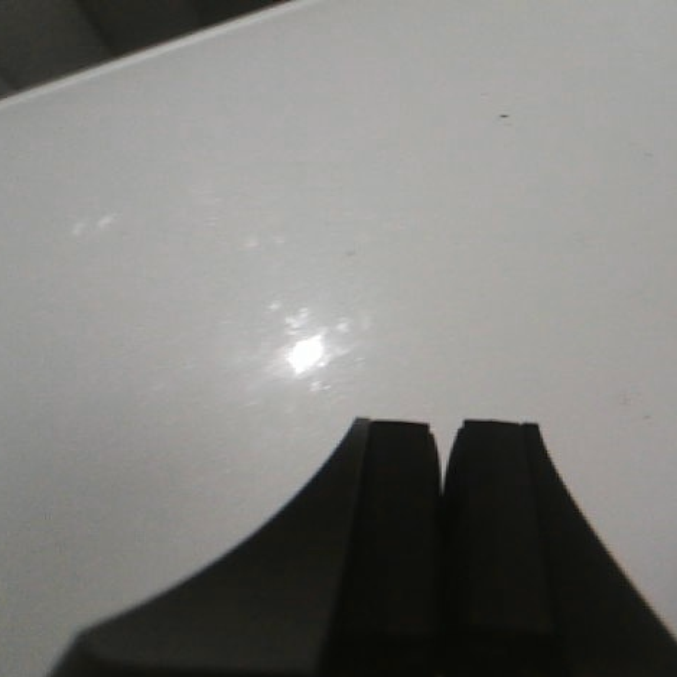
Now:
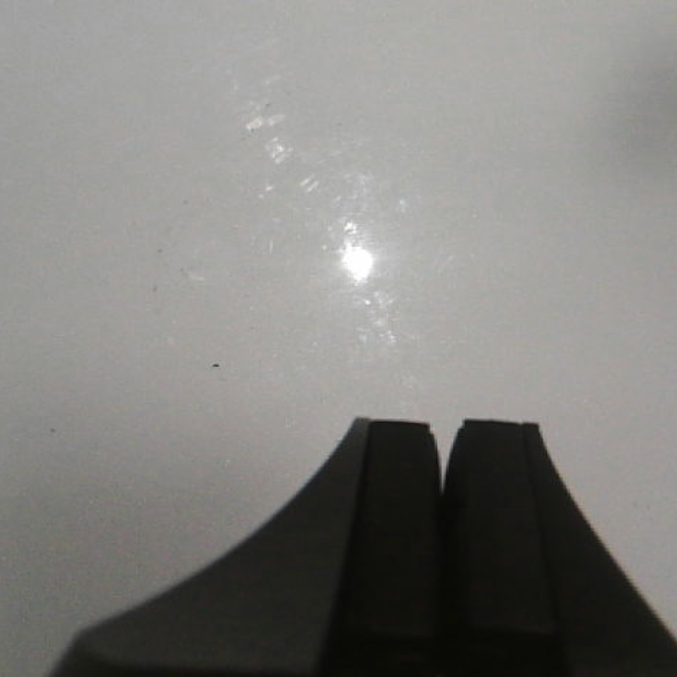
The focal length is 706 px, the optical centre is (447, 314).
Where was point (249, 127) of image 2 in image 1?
hidden
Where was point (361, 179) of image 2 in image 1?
out of view
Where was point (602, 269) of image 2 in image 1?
out of view
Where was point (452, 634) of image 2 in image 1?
on the gripper
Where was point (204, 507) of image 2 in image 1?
out of view
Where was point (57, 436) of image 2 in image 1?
out of view
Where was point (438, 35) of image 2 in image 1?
hidden
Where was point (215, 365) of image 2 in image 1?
out of view
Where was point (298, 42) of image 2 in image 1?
hidden
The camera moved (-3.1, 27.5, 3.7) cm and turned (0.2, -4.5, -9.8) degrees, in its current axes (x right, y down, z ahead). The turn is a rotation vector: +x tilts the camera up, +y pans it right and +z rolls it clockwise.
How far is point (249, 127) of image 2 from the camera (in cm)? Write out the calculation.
In image 1: hidden, so can't triangulate
Depth by eye ≈ 37.7 cm
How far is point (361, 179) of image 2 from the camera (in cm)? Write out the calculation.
In image 1: out of view, so can't triangulate
Depth by eye ≈ 35.8 cm
